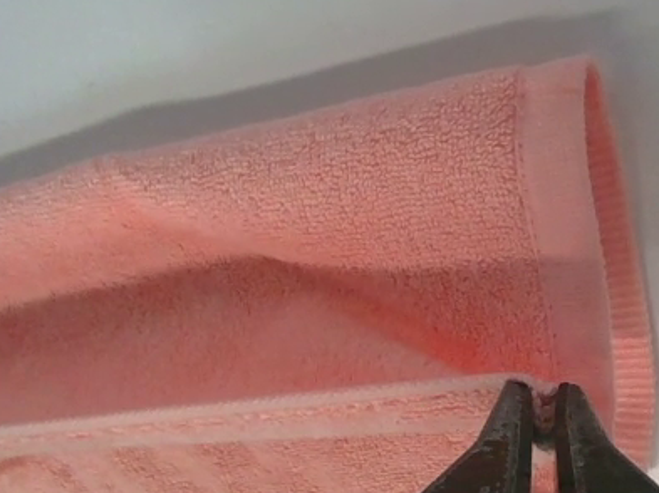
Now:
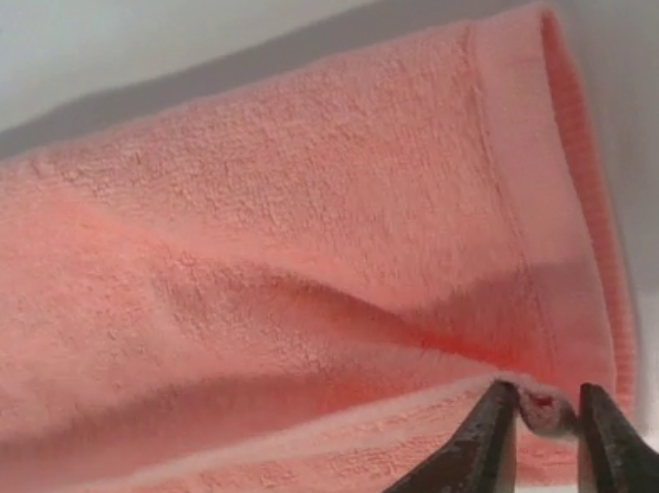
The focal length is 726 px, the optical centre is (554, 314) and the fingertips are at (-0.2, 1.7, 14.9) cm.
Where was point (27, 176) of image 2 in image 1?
[85, 170]
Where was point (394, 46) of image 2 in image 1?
[448, 84]
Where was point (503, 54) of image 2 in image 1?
[551, 107]
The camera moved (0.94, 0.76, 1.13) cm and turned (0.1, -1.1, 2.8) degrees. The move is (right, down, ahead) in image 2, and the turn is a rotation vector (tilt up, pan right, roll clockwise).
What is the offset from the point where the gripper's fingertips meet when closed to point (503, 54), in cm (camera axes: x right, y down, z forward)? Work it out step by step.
Same point in image 1: (551, 107)
Lens distortion: small
Without the rotation = (551, 107) rotated by (-0.1, 1.1, -2.8) degrees = (555, 108)
Disparity in y = 108 − 54 = 54 px
Pixels from centre = 108 − 314 = -206 px
Depth = (focal length × move down − pixels from centre × move ahead) ÷ disparity = (726 × 0.76 − (-206) × 1.13) ÷ 54 = (551.76 − (-232.78)) ÷ 54 = 784.54 ÷ 54 = 14.5 cm
Right of the camera = (x − centre x) × depth ÷ focal length = (503 − 554) × 14.5 ÷ 726 = -1.0 cm
Down from the camera = (y − centre y) × depth ÷ focal length = (54 − 314) × 14.5 ÷ 726 = -5.2 cm
Offset = (right, down, depth) − fingertips = (-1.0, -5.2, 14.5) − (-0.2, 1.7, 14.9) = (-0.8, -6.9, -0.4) cm
Is that point where the fingertips would close? no
